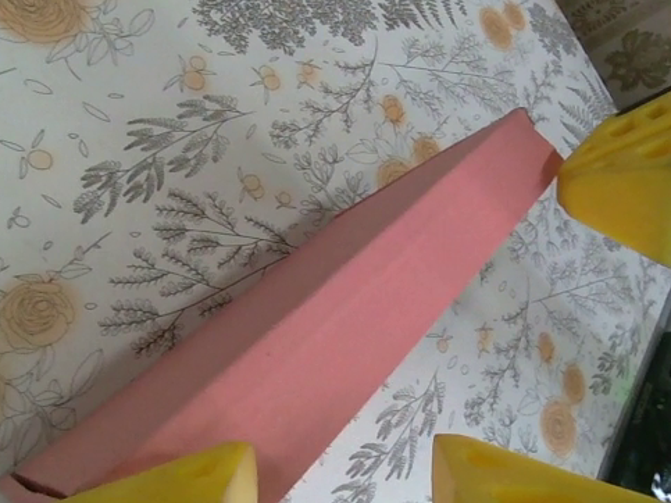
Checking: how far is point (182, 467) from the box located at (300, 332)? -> 5.6 cm
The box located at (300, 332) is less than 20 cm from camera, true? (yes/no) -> yes
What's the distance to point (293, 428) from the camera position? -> 12.3 cm
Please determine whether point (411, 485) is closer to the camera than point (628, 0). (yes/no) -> yes
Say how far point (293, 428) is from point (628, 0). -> 62.6 cm
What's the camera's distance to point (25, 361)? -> 20.3 cm
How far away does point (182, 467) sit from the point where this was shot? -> 8.0 cm
